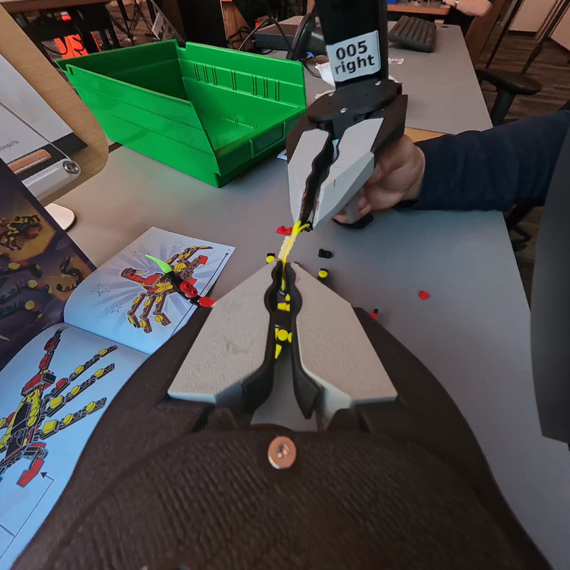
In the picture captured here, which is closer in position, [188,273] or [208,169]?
[188,273]

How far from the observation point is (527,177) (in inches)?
11.24

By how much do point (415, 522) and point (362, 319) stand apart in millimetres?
57

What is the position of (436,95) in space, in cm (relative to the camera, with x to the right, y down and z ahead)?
(32.2, -40.1, 51.1)

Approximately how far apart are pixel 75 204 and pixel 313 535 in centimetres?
40.7

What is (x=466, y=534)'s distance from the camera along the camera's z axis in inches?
1.57

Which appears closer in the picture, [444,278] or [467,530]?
[467,530]

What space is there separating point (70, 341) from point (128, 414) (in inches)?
7.09

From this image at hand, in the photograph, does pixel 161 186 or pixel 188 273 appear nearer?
pixel 188 273

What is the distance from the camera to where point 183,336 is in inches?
3.23

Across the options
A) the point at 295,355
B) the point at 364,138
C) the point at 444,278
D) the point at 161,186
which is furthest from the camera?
the point at 161,186

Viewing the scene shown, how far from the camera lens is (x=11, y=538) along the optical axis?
123 millimetres

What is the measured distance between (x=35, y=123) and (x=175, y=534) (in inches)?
13.09

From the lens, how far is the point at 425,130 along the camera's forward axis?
413 millimetres

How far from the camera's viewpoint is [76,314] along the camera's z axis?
200 mm

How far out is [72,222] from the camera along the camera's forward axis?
0.930 feet

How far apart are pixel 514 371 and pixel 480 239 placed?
0.515 ft

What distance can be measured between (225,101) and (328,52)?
1.099 feet

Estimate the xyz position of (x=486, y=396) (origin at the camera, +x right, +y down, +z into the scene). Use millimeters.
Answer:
(148, 83, 177)

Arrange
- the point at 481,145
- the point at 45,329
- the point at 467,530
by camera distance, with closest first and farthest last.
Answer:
the point at 467,530, the point at 45,329, the point at 481,145

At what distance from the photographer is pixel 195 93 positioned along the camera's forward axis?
0.48 m

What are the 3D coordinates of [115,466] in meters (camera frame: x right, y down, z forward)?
(-0.036, 0.039, 0.051)

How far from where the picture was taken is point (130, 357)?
0.18 meters
